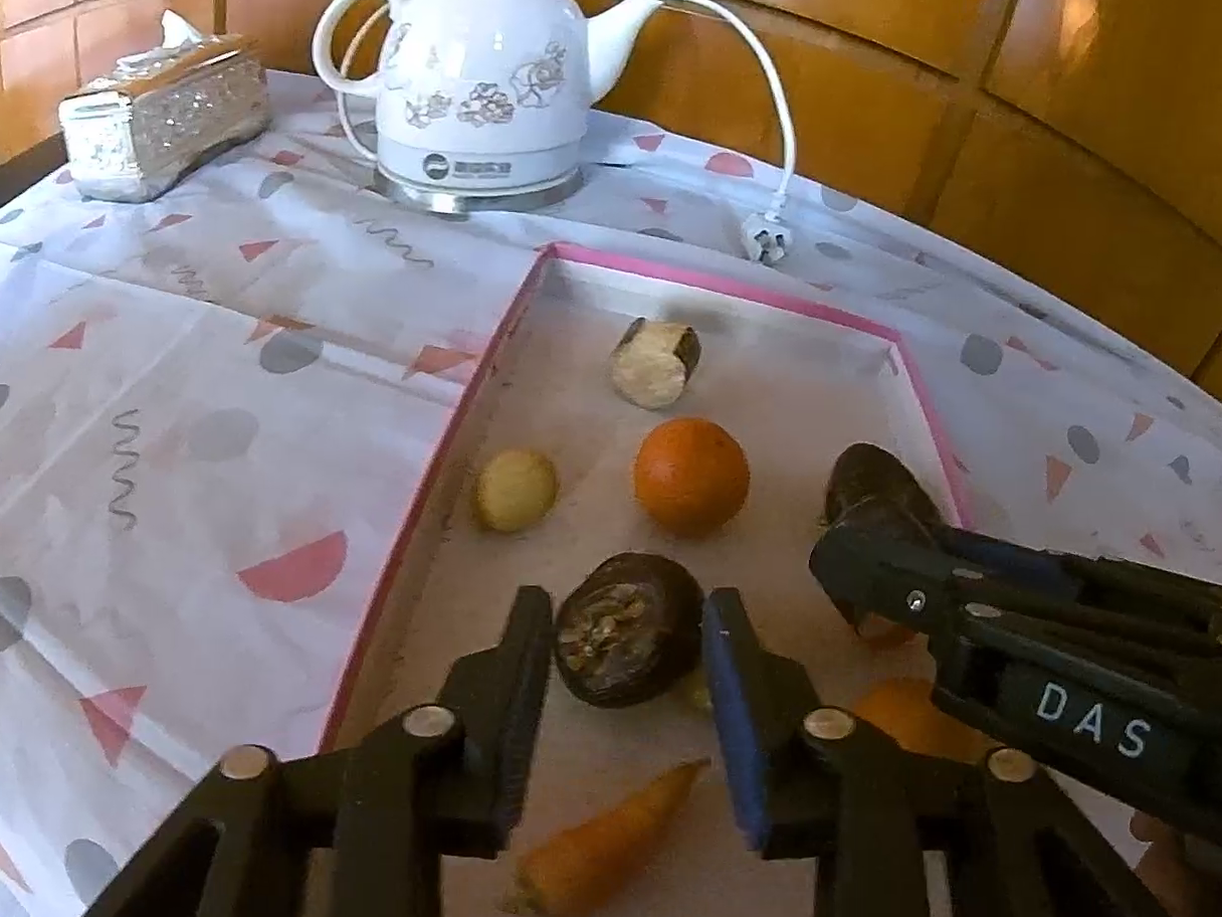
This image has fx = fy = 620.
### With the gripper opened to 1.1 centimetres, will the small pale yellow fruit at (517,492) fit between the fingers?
No

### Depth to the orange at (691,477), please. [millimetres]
The orange at (691,477) sits about 191 millimetres away.

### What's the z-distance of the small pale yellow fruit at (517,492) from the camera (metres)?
Maybe 0.188 metres.

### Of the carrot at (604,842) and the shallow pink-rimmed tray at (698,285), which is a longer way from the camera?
The shallow pink-rimmed tray is deeper.

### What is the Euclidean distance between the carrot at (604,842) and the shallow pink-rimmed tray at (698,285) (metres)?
My estimate is 0.248 metres.

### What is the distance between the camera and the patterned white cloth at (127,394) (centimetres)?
I'd say 21.1 centimetres.

